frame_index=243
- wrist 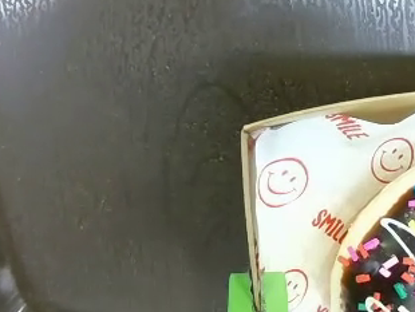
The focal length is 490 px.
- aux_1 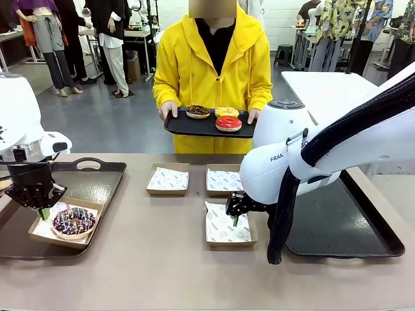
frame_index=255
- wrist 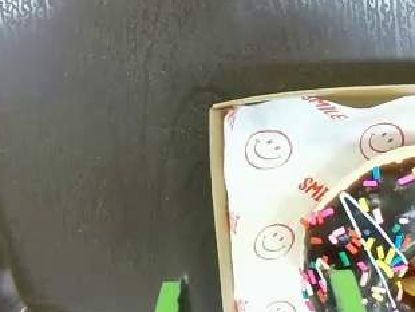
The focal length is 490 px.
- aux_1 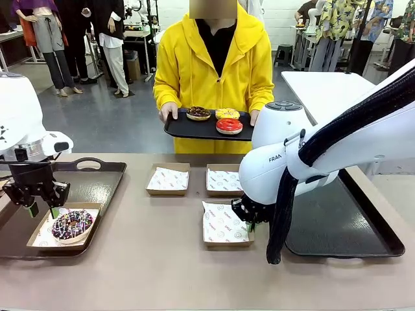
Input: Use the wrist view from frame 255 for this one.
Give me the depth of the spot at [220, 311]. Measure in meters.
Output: 0.232 m
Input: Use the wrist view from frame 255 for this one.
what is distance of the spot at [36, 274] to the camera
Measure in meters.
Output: 0.245 m
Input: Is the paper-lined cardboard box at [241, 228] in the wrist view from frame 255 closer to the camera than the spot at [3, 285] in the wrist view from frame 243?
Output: Yes
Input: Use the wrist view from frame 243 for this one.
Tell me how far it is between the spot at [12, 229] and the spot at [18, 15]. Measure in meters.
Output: 0.107 m
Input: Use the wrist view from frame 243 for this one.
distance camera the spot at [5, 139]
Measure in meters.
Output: 0.213 m
